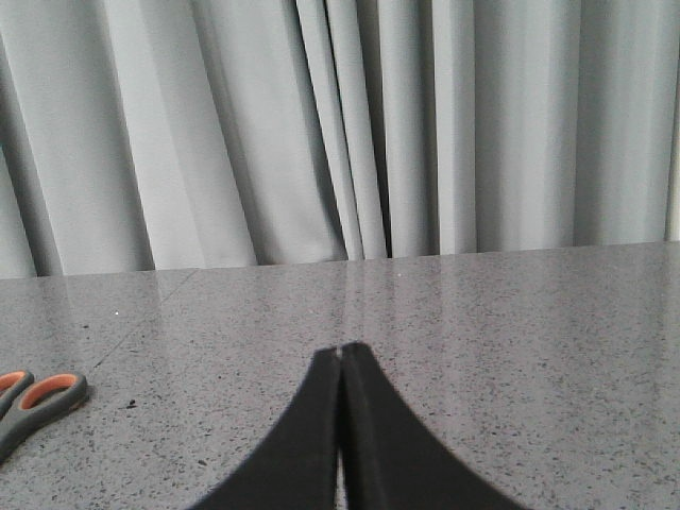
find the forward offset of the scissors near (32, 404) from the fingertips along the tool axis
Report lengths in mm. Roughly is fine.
about 201 millimetres

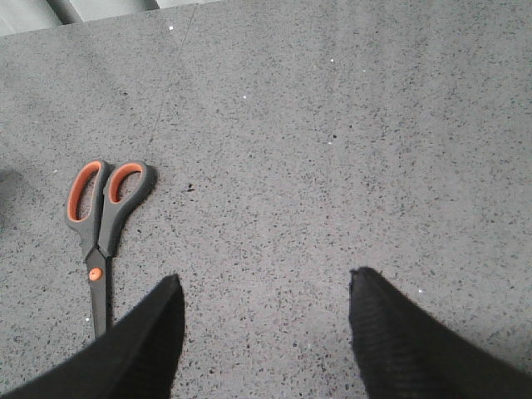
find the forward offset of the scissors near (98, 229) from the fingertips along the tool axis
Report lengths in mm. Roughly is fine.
about 211 millimetres

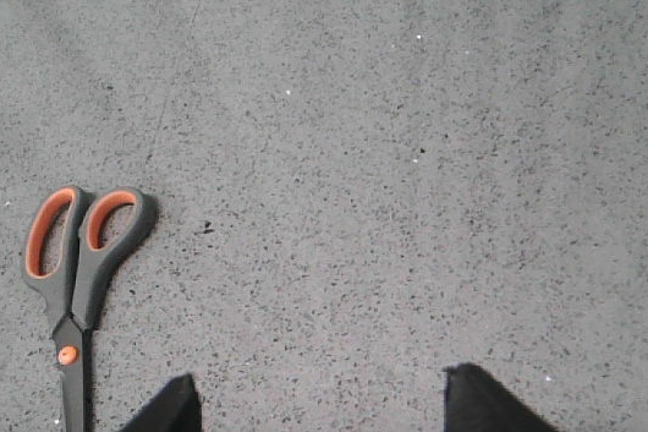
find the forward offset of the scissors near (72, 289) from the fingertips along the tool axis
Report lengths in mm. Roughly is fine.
about 213 millimetres

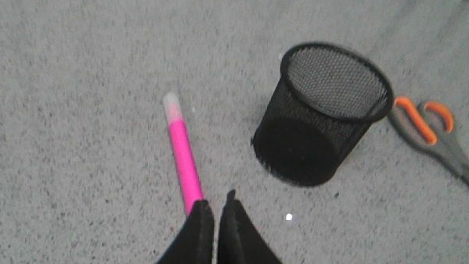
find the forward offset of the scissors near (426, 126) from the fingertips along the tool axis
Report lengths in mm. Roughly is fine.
about 285 millimetres

